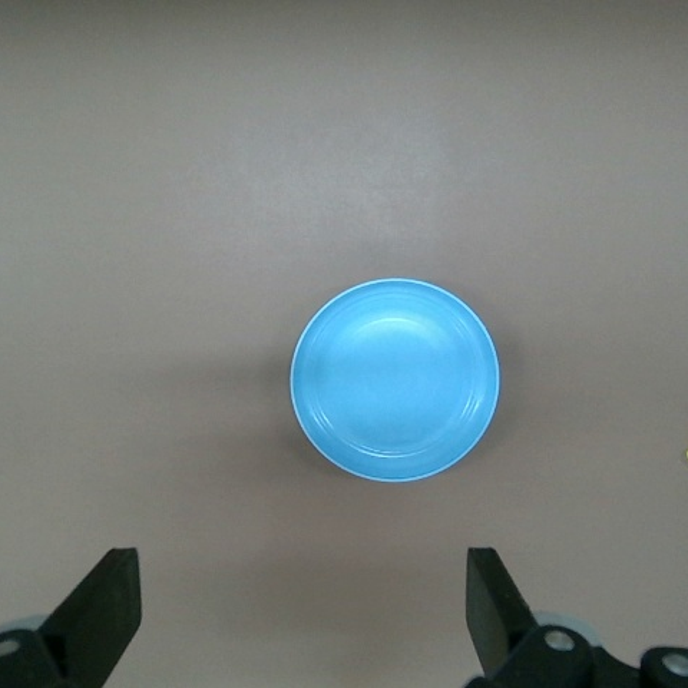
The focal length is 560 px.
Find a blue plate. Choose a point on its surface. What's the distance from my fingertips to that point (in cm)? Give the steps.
Where the fingertips would meet: pixel (304, 560), depth ≈ 16.4 cm
Blue plate: pixel (394, 366), depth ≈ 54.5 cm
Ahead = object depth − fingertip depth = 54.5 − 16.4 = 38.1 cm
Right of the fingertips ≈ 6.4 cm
Down from the fingertips ≈ -4.7 cm
Distance = √(ahead² + right² + down²) = √(38.1² + 6.4² + (-4.7)²) = 38.9 cm
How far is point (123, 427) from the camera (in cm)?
56.3
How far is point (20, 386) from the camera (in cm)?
55.8
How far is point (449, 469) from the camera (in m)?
0.564
